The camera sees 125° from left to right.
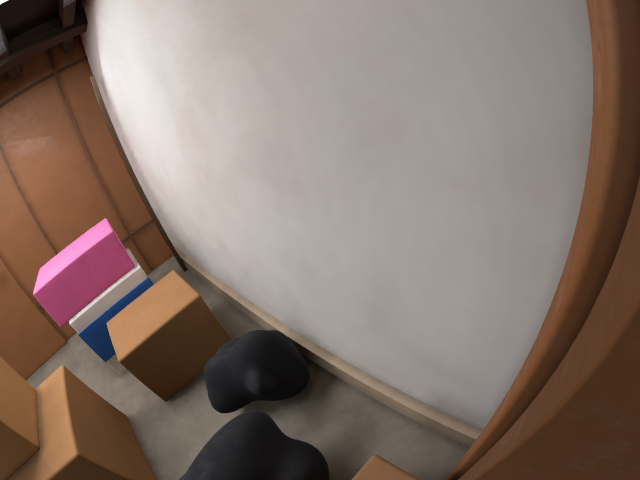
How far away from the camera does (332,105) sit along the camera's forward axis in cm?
52.8

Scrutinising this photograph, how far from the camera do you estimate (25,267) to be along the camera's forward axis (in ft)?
5.63

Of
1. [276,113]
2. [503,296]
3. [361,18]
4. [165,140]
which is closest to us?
[361,18]

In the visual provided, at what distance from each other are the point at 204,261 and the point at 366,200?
179.0 centimetres

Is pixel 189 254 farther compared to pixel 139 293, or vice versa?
pixel 189 254

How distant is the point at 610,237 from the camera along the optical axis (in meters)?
0.12

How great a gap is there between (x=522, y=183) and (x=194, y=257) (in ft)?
7.82

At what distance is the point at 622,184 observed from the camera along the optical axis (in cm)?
10.3

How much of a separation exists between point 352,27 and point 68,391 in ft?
5.67

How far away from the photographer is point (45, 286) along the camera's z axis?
3.931 feet

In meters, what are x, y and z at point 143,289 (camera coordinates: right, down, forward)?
(-1.179, 0.331, 1.695)

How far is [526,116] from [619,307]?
0.33 meters

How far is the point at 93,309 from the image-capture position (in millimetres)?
1446

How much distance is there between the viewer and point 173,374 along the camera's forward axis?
1.42m

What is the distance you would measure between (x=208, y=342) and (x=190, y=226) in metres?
0.76

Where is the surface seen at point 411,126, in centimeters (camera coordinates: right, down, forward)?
(15.2, -18.9, 44.6)

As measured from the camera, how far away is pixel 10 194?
1505mm

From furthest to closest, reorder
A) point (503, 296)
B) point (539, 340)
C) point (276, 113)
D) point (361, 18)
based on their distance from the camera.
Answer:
point (276, 113) → point (503, 296) → point (361, 18) → point (539, 340)

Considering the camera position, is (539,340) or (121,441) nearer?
(539,340)

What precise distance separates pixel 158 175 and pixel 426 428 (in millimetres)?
2090

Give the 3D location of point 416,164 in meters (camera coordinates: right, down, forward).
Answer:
(0.170, -0.133, 0.485)

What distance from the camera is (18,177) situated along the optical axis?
1.54 metres
